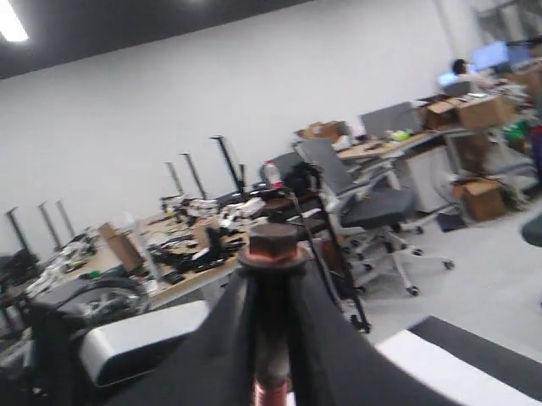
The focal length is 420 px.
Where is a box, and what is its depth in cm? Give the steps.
Pixel: (488, 112)
Edge pixels: (484, 97), (489, 126)
Size in the image = √((489 - 484)² + (126 - 97)²) = 29 px
Actual size ≈ 21.9 cm
Depth = focal length · actual size / size in the image = 420 · 21.9 / 29 = 317.2 cm
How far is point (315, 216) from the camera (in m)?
2.475
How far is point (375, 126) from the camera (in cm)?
413.0
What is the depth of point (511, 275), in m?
2.388
